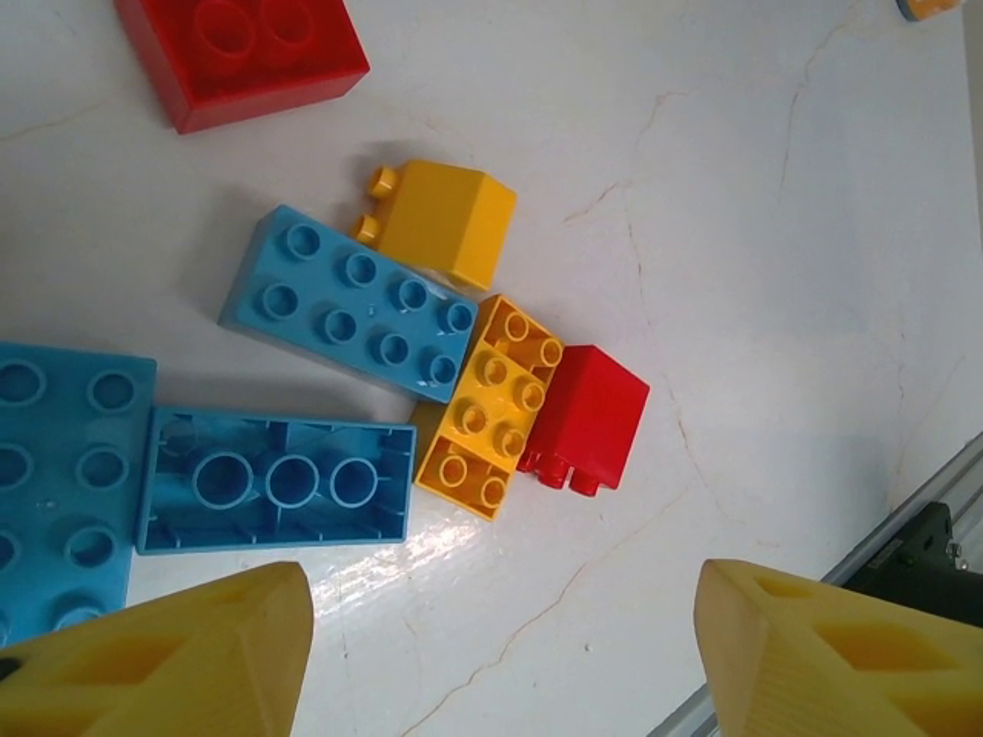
Is the gripper going to be short of the loose legos even after moving 0.04 meters in the direction it points? (yes/no)
Yes.
what's the side-to-side gap from the fingers to the loose legos
It comes to 0.035 meters left.
